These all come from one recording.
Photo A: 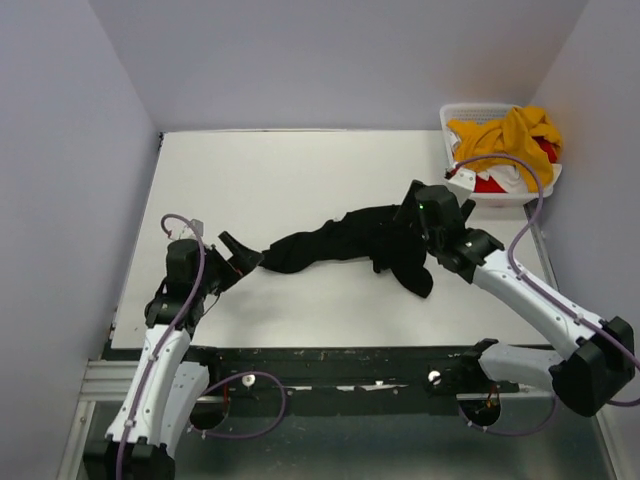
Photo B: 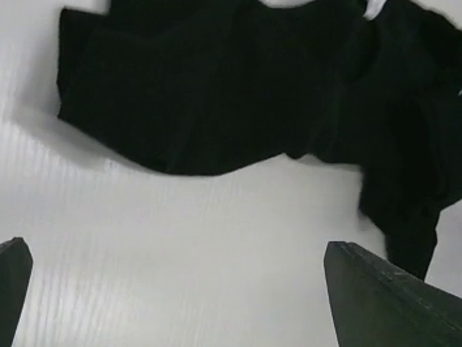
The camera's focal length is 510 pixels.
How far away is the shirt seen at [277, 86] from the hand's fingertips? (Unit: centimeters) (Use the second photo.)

Looks like 18.8 centimetres.

